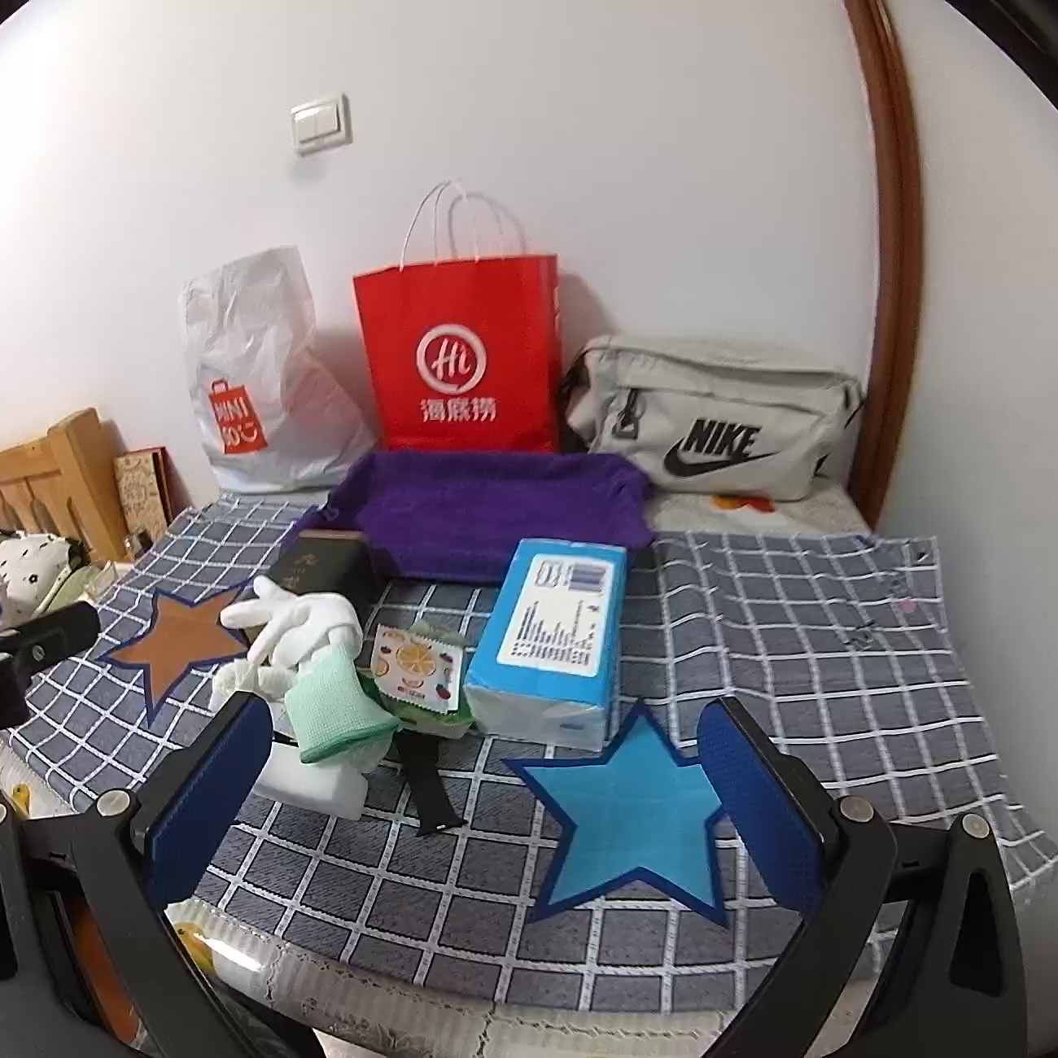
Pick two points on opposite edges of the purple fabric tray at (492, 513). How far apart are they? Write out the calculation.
True span ≈ 36.1 cm
Edge pixels: (304, 516), (646, 520)
Apparent span = sqrt((646 - 304)^2 + (520 - 516)^2) = 342 px
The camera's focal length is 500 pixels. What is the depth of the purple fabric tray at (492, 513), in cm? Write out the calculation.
Distance from the camera = focal length * true span / apparent span = 500 * 36.1 / 342 = 52.8 cm
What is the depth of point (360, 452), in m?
0.658
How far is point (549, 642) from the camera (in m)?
0.322
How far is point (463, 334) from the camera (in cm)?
54.3
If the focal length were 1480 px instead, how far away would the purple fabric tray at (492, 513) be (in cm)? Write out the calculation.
Distance from the camera = focal length * true span / apparent span = 1480 * 36.1 / 342 = 156.2 cm
